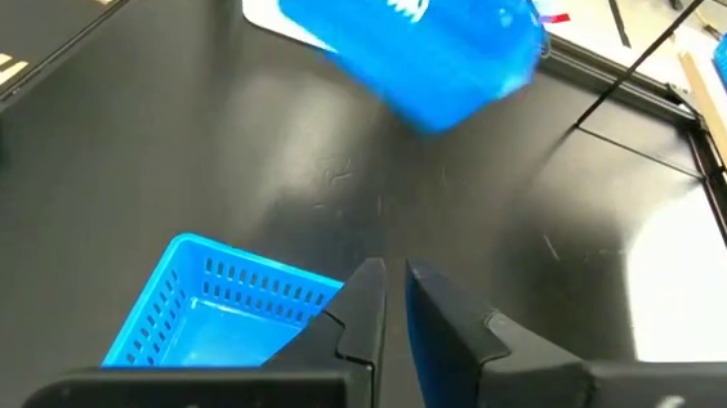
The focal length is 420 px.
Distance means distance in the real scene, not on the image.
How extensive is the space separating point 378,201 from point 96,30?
0.310 meters

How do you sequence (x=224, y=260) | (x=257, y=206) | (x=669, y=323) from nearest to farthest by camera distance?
(x=224, y=260) → (x=257, y=206) → (x=669, y=323)

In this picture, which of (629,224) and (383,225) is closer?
(383,225)

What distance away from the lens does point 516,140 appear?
1.590ft

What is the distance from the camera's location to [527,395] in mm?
48

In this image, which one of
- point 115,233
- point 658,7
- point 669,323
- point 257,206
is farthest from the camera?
point 658,7

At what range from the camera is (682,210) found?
50.5cm

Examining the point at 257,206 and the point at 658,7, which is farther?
the point at 658,7

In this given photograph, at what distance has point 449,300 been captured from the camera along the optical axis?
81 mm

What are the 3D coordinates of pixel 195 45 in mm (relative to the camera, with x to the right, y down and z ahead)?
(-168, -158, 422)

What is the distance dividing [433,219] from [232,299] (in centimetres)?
18.9

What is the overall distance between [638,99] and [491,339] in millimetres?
707

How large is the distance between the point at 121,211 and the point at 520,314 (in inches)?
12.53

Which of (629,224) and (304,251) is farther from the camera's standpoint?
(629,224)

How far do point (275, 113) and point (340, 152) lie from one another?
0.072 metres

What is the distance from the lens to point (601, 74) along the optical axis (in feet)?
2.066

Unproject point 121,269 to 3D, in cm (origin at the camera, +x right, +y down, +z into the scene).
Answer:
(-15.9, 4.3, 27.6)

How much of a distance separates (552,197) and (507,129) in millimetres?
98

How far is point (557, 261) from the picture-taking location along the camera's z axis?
394 millimetres

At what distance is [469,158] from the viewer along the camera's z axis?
443 millimetres

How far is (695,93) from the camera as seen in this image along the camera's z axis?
37.6 cm

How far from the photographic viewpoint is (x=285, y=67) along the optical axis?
442mm

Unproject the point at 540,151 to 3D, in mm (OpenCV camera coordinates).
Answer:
(205, -61, 487)
